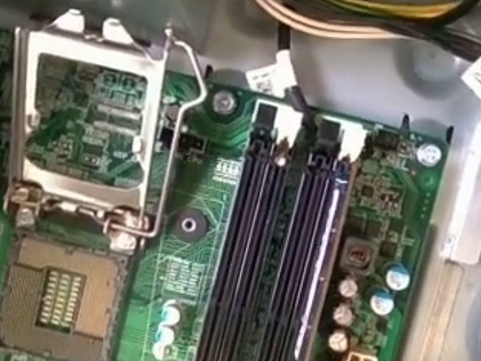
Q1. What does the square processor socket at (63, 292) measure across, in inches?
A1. 1.6 in

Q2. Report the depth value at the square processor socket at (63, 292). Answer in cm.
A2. 21.1 cm

